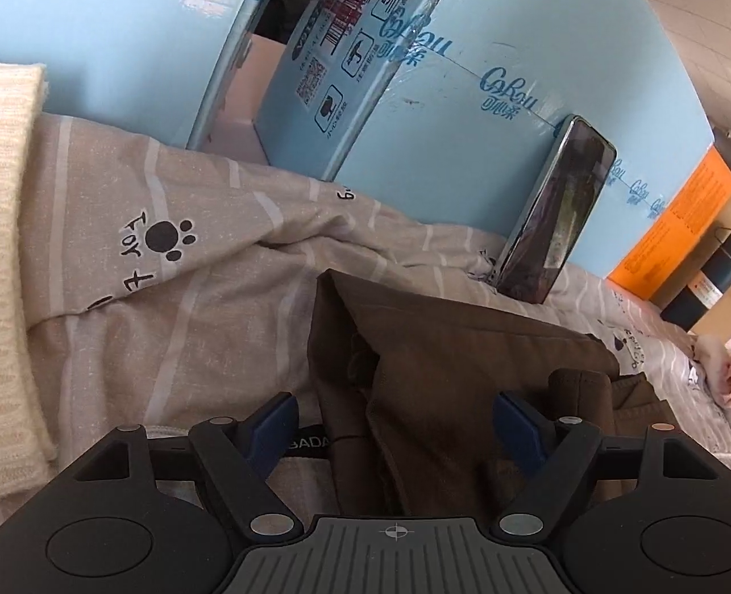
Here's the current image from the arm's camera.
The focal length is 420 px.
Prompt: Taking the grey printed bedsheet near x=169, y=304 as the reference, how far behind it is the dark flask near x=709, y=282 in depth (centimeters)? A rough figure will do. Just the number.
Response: 41

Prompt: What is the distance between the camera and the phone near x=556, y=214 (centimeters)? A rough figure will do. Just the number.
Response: 30

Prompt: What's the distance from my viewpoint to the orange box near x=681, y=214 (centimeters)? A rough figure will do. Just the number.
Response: 52

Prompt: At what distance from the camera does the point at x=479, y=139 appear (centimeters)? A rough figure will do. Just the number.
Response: 26

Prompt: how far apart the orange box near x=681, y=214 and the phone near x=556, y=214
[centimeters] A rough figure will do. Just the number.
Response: 42

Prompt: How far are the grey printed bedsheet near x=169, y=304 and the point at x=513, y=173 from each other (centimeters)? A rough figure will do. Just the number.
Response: 25

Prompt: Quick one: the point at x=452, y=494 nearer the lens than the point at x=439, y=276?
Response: Yes.

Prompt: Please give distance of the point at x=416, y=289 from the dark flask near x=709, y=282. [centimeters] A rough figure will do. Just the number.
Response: 64

